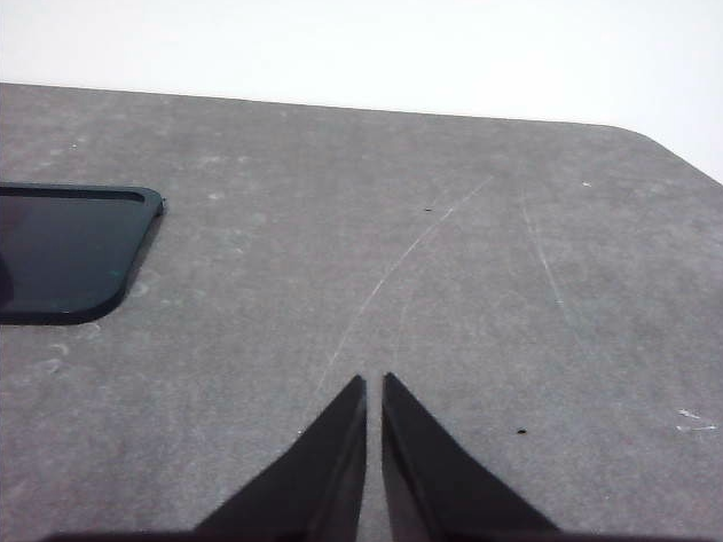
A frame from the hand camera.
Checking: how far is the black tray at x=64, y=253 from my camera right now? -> I'd say 34.8cm.
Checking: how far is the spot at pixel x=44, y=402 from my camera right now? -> I'd say 25.2cm.
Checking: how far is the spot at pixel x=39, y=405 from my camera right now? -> I'd say 25.1cm.
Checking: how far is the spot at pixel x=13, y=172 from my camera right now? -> I'd say 44.4cm.
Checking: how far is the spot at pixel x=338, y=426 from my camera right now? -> I'd say 9.5cm.
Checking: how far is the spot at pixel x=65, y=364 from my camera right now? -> I'd say 27.3cm.
